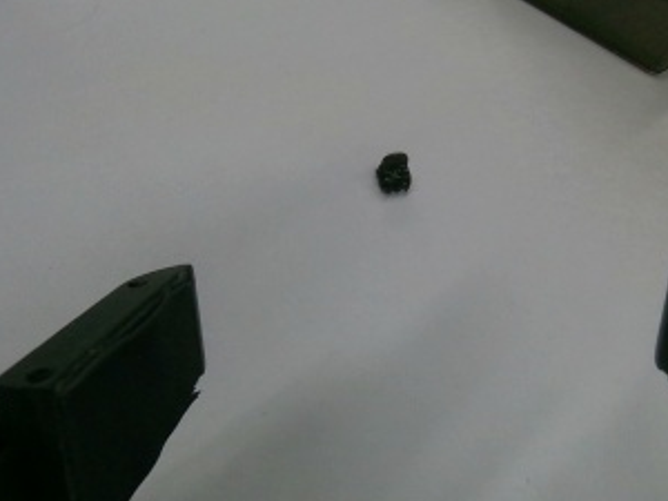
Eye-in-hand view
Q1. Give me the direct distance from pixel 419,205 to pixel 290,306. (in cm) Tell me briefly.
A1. About 6.4 centimetres, straight-line.

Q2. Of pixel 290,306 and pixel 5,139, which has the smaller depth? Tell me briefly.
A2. Pixel 290,306 sits closer.

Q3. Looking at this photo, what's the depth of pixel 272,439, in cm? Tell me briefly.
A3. Depth: 13.0 centimetres.

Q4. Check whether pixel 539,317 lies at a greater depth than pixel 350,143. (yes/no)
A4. No.

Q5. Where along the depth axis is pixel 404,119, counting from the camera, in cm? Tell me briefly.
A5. It's about 21.2 centimetres away.

